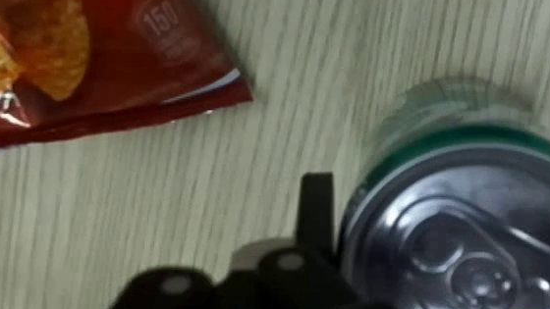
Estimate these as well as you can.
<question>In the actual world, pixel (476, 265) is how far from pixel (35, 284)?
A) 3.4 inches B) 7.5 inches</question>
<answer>B) 7.5 inches</answer>
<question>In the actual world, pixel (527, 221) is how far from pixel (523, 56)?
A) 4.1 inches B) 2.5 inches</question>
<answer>A) 4.1 inches</answer>
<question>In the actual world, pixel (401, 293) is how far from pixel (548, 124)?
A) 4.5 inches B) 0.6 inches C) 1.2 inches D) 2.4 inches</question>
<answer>A) 4.5 inches</answer>
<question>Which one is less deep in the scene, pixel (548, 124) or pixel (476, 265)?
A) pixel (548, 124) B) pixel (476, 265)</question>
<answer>B) pixel (476, 265)</answer>
